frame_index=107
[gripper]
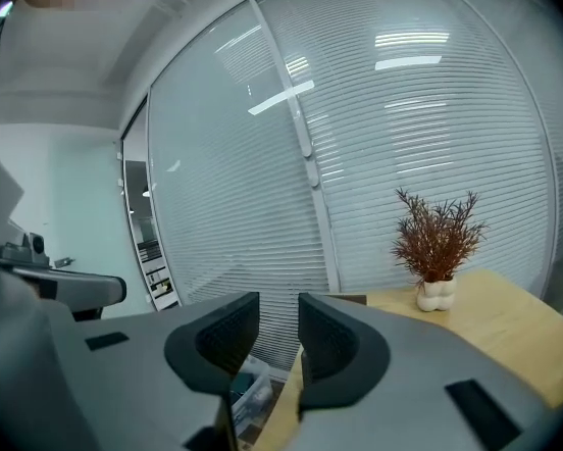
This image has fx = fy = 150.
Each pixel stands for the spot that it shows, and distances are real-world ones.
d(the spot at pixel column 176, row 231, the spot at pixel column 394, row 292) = 1.086 m
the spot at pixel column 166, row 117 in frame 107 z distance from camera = 0.730 m
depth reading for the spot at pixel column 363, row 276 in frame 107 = 0.467 m
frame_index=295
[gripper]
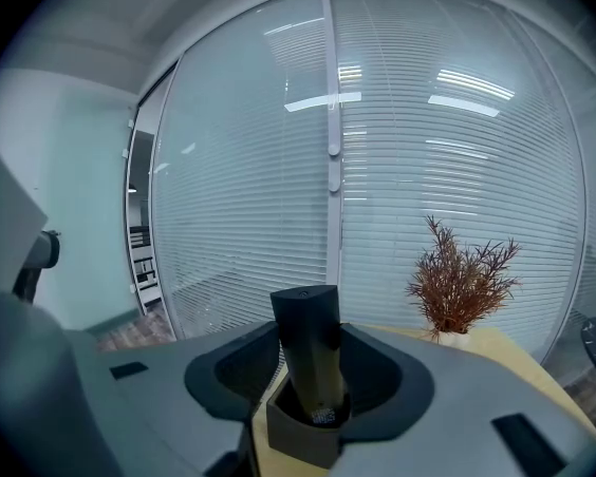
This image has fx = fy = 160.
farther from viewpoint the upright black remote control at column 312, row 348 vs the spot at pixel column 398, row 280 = the spot at pixel column 398, row 280
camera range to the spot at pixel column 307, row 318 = 0.089 m
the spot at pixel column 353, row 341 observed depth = 0.073 m
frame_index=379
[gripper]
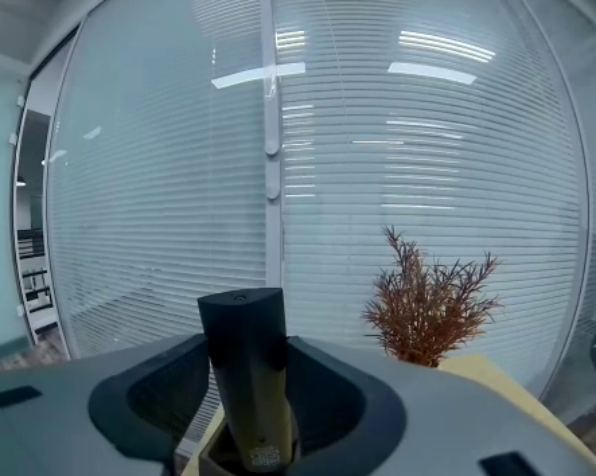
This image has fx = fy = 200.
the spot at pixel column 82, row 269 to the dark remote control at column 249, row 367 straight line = 0.915 m
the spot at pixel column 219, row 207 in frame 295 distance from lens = 0.587 m
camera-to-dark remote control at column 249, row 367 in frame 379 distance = 0.090 m
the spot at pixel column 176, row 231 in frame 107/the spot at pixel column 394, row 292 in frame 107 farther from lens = the spot at pixel column 176, row 231 in frame 107
